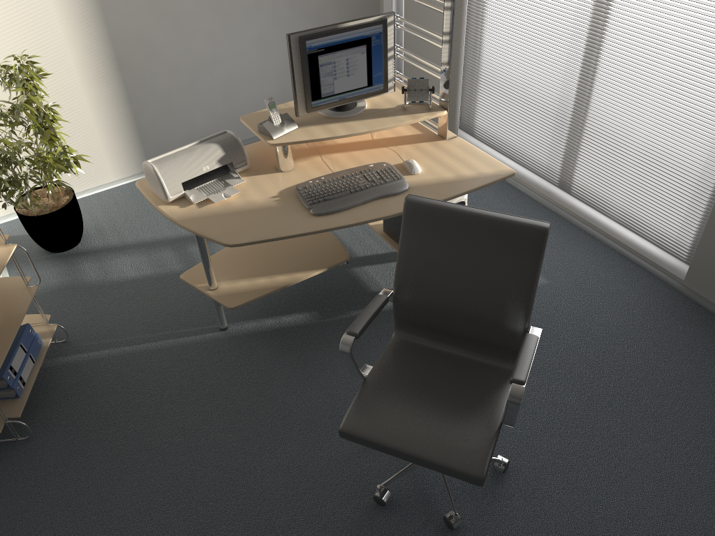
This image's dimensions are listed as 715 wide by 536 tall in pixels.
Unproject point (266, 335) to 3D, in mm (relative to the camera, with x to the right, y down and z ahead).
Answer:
(-454, 336, 3088)

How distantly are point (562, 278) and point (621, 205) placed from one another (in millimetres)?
567

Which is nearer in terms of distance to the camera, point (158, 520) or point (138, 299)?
point (158, 520)

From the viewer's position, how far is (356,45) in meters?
2.77

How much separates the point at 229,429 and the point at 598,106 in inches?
99.0

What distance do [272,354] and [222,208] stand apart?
77cm

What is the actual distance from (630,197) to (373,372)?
2.00 m

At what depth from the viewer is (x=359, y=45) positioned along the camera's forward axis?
9.09ft

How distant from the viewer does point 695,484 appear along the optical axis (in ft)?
7.83

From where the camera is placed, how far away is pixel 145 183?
284 cm

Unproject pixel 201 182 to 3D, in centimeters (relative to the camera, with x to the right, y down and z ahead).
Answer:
(-70, -39, 279)

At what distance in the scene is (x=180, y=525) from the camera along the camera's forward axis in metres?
2.34

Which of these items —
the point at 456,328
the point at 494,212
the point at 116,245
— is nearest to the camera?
the point at 494,212

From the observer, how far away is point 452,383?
215 cm

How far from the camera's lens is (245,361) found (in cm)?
296

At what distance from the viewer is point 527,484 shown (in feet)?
7.92

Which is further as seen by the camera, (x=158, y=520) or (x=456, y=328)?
(x=158, y=520)

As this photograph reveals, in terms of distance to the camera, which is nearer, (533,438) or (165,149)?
(533,438)

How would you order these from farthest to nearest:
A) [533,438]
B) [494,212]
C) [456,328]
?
1. [533,438]
2. [456,328]
3. [494,212]

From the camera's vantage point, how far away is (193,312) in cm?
324

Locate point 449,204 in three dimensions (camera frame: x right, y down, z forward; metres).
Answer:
(0.31, -0.21, 2.06)

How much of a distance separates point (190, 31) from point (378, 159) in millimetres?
1851

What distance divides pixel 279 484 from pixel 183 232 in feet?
6.11
